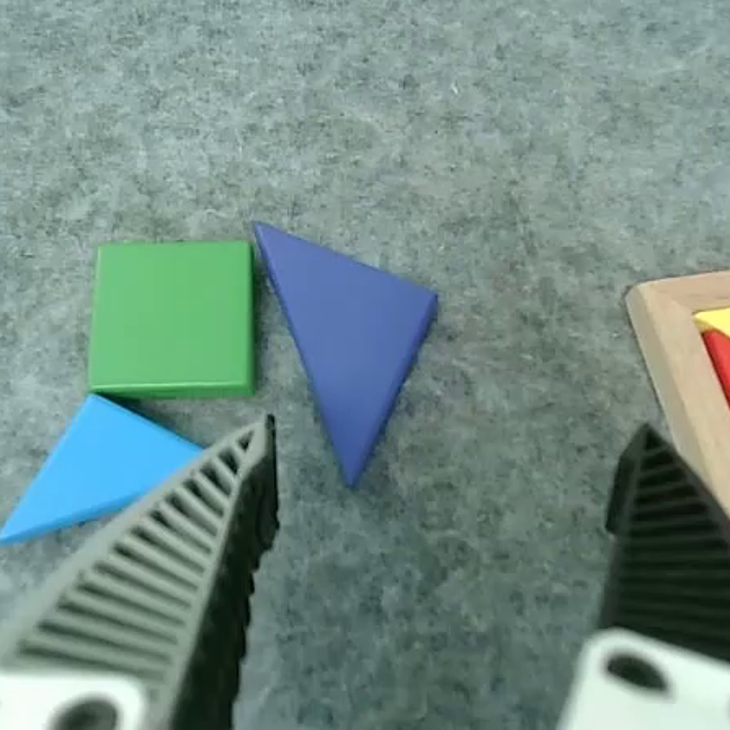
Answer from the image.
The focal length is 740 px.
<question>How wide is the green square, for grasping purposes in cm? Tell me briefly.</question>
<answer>The real-world width of the green square is close to 3.5cm.</answer>
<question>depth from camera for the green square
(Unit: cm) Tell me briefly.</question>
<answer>From the lens, the green square is about 16.1cm away.</answer>
